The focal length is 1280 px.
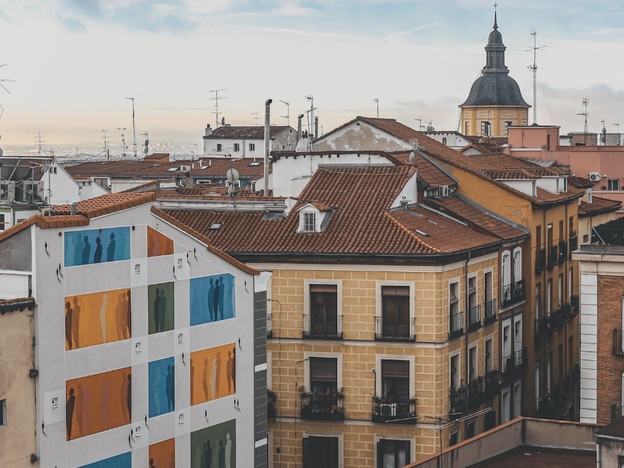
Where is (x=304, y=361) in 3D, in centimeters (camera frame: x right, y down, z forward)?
(-24, 414, 4163)

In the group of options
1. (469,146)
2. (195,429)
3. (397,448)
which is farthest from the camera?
(469,146)

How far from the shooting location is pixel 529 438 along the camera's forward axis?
36.8 m

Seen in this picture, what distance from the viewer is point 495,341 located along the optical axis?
46058 millimetres

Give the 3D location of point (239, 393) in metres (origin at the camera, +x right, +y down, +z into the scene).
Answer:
(-1.98, 4.34, 34.82)

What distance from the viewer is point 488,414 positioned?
4469 cm

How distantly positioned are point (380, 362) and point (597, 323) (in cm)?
845

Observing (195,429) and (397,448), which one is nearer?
(195,429)

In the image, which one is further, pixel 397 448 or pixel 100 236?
pixel 397 448

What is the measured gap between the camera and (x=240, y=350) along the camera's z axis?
34941 millimetres

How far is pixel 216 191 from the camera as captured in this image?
5404 centimetres

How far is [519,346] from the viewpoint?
49.2m

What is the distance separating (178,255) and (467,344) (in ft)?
44.4

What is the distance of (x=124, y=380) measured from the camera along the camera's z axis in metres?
30.9

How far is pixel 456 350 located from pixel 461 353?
1.76 ft

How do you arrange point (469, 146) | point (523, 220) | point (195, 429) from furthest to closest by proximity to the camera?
point (469, 146) > point (523, 220) > point (195, 429)

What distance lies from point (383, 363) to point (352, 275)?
304 cm

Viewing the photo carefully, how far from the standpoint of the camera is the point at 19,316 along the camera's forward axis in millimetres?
27900

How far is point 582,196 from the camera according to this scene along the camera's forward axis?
64855 mm

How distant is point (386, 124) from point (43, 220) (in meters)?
29.0

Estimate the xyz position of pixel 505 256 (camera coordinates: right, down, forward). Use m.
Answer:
(7.16, 0.85, 47.30)

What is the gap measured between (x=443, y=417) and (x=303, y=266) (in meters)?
6.60
